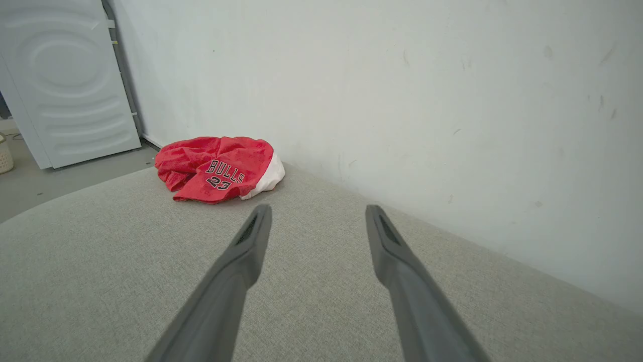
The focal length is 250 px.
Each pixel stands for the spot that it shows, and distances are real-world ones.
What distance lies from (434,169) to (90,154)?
166.5 centimetres

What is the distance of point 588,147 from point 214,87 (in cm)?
95.3

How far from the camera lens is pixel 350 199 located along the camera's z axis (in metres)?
0.43

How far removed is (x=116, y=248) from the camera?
29.3cm

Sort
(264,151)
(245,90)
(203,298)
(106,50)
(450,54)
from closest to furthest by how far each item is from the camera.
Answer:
(203,298)
(450,54)
(264,151)
(245,90)
(106,50)

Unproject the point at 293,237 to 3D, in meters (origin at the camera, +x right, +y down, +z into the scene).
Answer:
(-0.035, 0.048, 0.315)

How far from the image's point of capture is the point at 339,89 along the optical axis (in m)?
0.54

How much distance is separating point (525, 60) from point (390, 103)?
0.21m

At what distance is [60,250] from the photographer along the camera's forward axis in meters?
0.29

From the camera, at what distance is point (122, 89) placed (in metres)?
1.29

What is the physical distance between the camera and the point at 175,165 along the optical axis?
41.7 cm

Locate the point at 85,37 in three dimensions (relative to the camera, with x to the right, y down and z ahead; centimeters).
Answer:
(-111.4, -76.6, 110.1)

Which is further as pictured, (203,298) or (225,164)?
(225,164)

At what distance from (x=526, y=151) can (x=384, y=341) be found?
14.14 inches

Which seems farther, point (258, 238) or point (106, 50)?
point (106, 50)

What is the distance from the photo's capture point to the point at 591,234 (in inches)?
13.56

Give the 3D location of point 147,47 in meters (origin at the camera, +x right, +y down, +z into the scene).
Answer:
(-0.762, -0.671, 1.053)

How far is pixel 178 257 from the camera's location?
0.28 m

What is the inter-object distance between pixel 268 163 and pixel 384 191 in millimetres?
266

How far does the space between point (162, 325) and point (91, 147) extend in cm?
155.6

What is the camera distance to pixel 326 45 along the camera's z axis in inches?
20.21

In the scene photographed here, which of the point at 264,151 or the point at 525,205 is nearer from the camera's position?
the point at 525,205

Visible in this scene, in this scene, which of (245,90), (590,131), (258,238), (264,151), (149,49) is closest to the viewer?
(258,238)
